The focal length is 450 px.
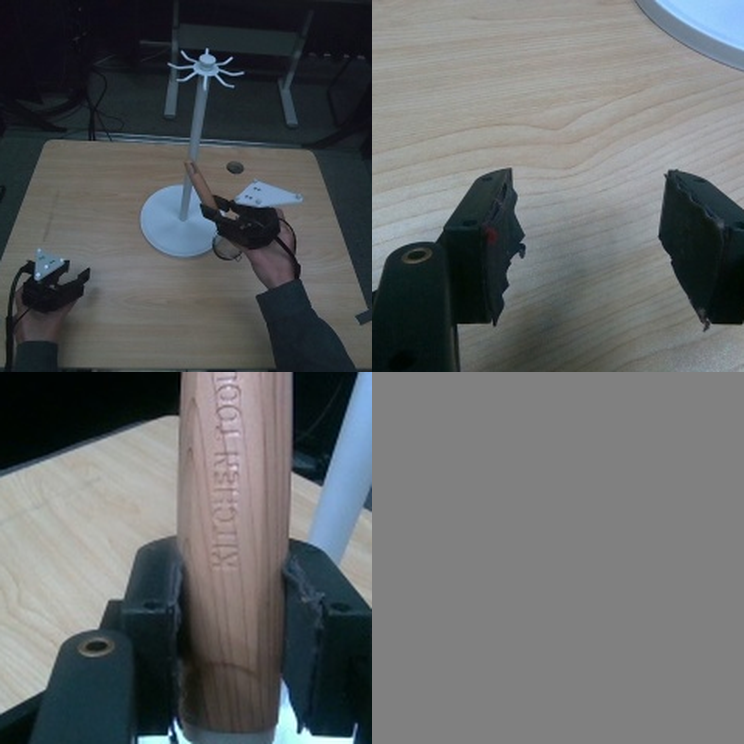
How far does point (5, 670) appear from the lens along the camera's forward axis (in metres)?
0.34

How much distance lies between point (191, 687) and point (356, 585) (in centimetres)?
35.5

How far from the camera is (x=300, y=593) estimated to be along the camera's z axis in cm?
8.5

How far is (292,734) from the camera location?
11.66 inches

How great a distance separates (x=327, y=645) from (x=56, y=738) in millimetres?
45

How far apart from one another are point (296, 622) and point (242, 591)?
1.2 centimetres

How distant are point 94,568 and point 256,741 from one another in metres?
0.34

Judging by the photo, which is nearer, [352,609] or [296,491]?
[352,609]

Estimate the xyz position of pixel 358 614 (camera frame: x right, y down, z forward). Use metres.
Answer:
(0.028, 0.009, 0.074)

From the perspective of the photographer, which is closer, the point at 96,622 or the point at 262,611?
the point at 262,611

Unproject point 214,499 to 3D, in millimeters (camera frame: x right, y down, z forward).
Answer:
(6, -12, 91)

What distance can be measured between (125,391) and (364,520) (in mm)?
1335

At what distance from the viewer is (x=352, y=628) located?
74 mm

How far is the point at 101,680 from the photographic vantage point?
0.206 feet

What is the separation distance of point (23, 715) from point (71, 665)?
10mm

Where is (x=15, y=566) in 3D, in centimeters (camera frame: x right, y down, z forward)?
(-16.0, 0.8, 42.1)

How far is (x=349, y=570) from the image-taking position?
1.414 feet

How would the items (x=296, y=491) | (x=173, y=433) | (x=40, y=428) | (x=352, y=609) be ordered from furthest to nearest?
1. (x=40, y=428)
2. (x=173, y=433)
3. (x=296, y=491)
4. (x=352, y=609)

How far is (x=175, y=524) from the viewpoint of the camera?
1.565 ft

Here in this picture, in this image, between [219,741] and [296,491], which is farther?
[296,491]

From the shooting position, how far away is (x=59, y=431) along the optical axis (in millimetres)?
1510

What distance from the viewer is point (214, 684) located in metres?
0.09

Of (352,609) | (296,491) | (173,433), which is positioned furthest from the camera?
(173,433)
